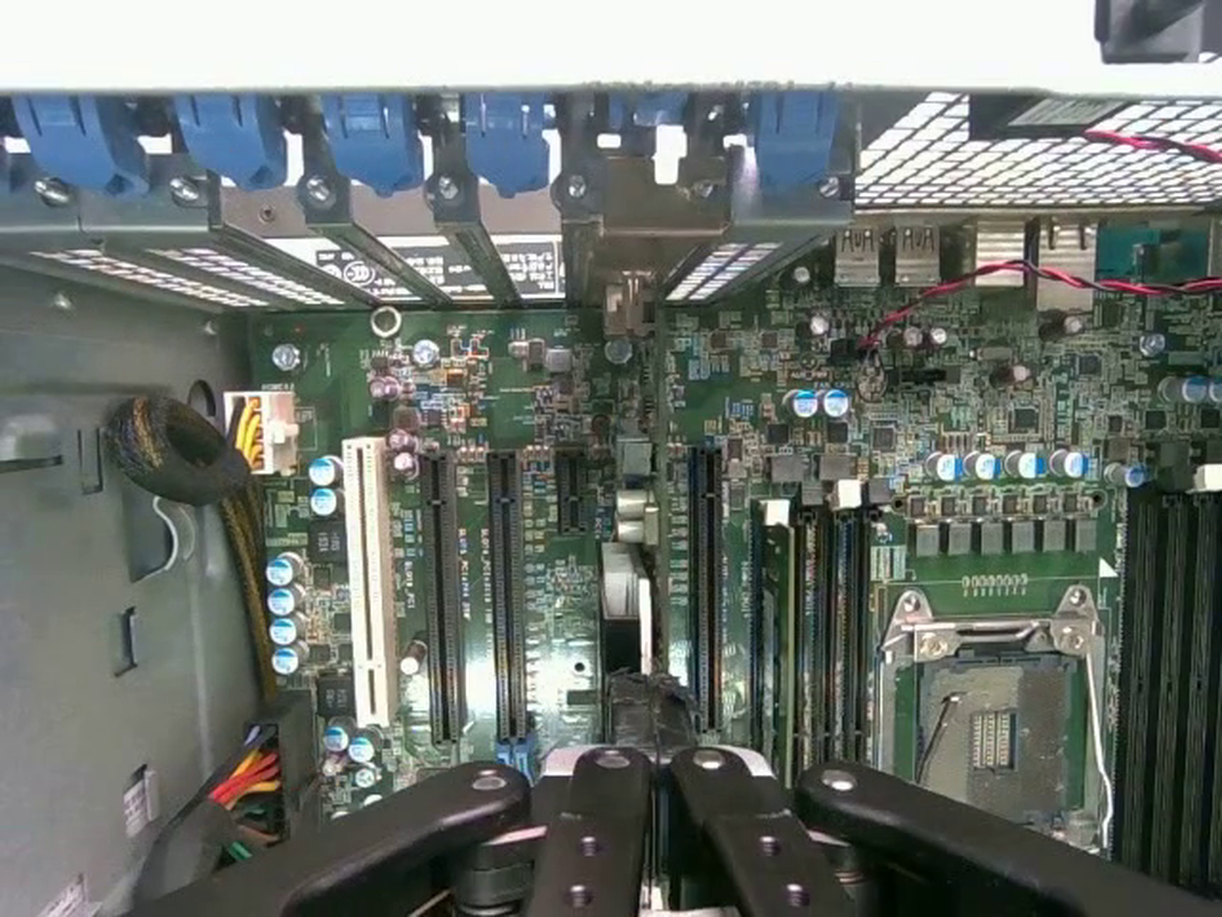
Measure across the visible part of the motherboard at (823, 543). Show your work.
Real span: about 27.4 cm
Edges: (267, 518), (1125, 557)
Span in the image = sqrt((1125 - 267)^2 + (557 - 518)^2) = 859 px
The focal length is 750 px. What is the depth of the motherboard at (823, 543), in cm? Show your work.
Distance from the camera = focal length * real span / span in the image = 750 * 27.4 / 859 = 23.9 cm
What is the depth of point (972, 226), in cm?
20.4
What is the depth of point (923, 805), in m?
0.10
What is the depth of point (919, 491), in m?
0.24
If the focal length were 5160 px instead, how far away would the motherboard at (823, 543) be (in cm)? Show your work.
Distance from the camera = focal length * real span / span in the image = 5160 * 27.4 / 859 = 164.6 cm
